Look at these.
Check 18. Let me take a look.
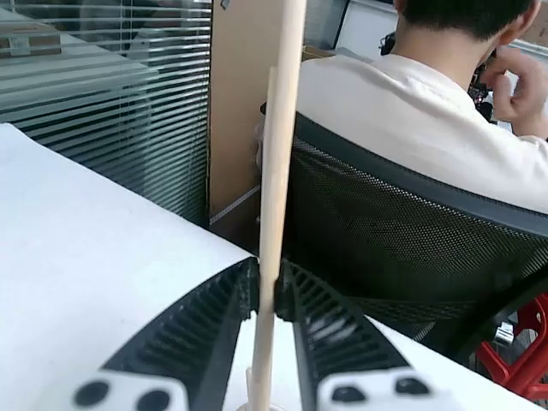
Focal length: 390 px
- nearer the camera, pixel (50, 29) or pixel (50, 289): pixel (50, 289)
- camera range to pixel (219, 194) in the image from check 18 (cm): 133.4
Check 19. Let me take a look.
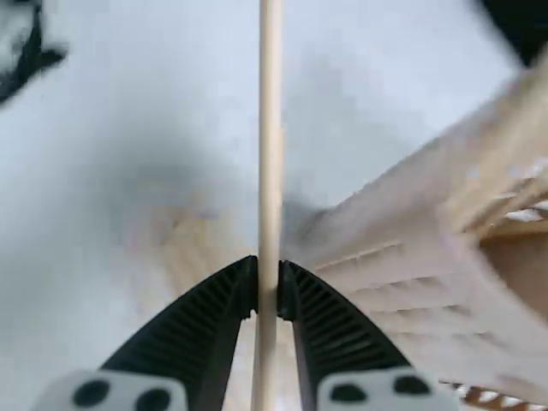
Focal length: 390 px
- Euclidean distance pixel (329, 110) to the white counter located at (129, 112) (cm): 14.7
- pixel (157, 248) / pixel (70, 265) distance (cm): 4.7
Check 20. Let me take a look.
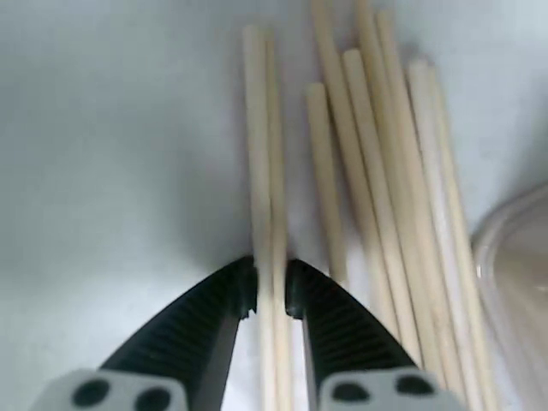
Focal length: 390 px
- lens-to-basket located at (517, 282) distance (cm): 11.9
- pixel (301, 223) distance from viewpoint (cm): 12.1
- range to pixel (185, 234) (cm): 11.8
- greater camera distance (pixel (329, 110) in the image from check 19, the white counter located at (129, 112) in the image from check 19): pixel (329, 110) in the image from check 19
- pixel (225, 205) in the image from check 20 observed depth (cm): 11.7
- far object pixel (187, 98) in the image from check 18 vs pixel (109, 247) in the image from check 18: pixel (187, 98) in the image from check 18
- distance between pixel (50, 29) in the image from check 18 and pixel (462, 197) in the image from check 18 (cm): 83.0
